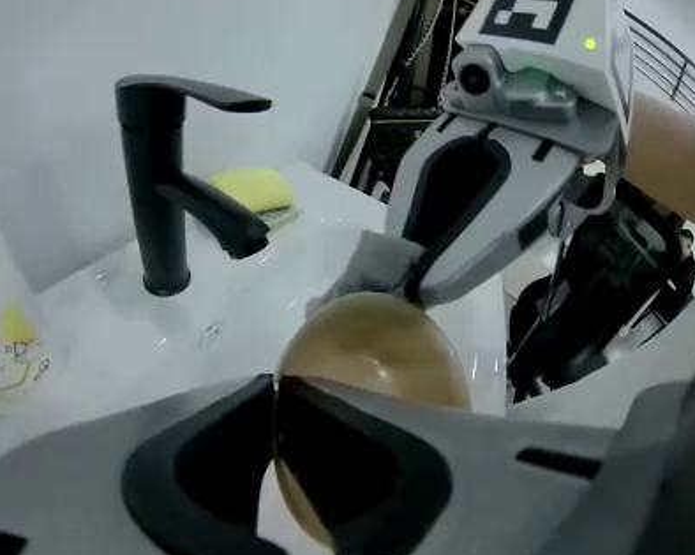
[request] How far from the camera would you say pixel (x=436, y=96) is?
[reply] Approximately 541 mm
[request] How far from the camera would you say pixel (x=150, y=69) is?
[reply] Approximately 152 mm
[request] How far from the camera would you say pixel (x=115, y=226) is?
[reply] Approximately 204 mm
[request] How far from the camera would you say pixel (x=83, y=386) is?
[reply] Approximately 128 mm
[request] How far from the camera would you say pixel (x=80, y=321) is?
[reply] Approximately 149 mm
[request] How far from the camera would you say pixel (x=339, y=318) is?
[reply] Approximately 138 mm
